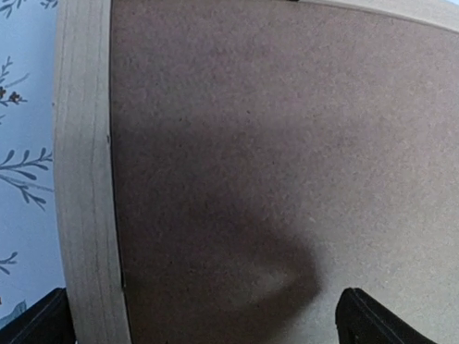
For the fingers to line up with the brown backing board at pixel <308, 151>, the hand should shift 3.9 centimetres to the right.
Counting only the direction the gripper points, the brown backing board at pixel <308, 151> is ahead of the jaw tips by 4.4 centimetres.
To line the gripper up with the brown backing board at pixel <308, 151> in its own frame, it must move 3.6 centimetres up.
